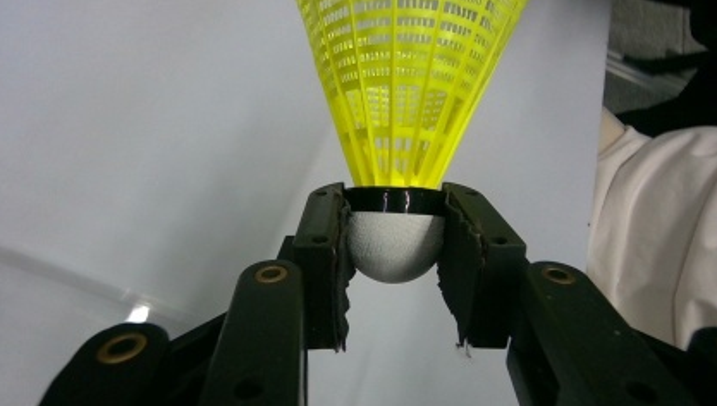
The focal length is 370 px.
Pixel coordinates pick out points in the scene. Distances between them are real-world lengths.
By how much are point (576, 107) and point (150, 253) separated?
1.175ft

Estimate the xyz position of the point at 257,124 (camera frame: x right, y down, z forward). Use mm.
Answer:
(-74, -57, 271)

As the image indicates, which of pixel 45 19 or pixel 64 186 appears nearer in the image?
pixel 64 186

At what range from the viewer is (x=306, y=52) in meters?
0.302

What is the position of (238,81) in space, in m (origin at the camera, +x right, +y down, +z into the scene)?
(-0.091, -0.092, 0.282)

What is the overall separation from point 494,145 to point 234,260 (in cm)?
21.5

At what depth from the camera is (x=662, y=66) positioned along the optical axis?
1236mm

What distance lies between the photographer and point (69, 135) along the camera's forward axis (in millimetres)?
246

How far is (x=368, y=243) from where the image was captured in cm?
9.5

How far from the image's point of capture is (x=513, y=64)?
1.104ft

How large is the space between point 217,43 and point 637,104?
135.1 centimetres

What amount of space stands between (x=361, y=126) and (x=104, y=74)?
262 millimetres

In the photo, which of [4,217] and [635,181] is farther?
[635,181]

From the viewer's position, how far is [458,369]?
0.234 metres

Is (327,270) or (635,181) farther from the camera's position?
(635,181)

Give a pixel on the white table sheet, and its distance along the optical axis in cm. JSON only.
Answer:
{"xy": [150, 126], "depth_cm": 25.8}

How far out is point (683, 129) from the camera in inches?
14.78

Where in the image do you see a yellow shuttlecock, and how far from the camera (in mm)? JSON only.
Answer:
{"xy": [406, 92], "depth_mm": 91}

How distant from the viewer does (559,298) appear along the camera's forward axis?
6.5 cm
